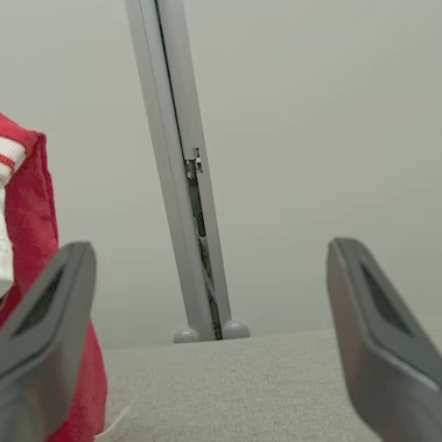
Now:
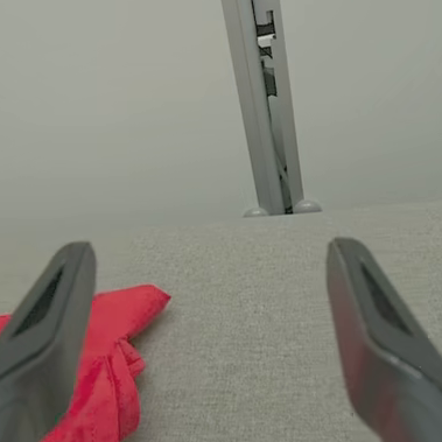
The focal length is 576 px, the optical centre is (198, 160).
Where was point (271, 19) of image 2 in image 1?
[197, 155]
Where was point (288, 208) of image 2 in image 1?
[218, 331]
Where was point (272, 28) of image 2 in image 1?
[198, 163]
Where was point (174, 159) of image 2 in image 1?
[107, 283]
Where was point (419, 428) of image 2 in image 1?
on the gripper
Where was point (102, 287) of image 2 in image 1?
hidden
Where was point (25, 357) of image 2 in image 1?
on the gripper
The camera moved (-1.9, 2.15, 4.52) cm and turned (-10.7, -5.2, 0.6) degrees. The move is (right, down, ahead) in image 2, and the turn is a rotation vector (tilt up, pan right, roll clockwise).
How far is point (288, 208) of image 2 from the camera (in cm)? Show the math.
Match in image 1: (218, 331)
Lens distortion: small
Without the rotation = (218, 331) rotated by (10.7, 5.2, -0.6) degrees = (270, 219)
Disparity in x = 270 - 288 = -18 px
Pixels from centre = 270 - 198 = 72 px
Depth = (focal length * move right - pixels from centre * move ahead) / disparity = (576 * (-1.9) - 72 * 4.52) / (-18) = (-1094.4 - 325.44) / (-18) = -1419.84 / (-18) = 78.9 cm
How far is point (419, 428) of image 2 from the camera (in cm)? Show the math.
Match in image 1: it moves with the camera, so can't triangulate
Depth: about 7.2 cm
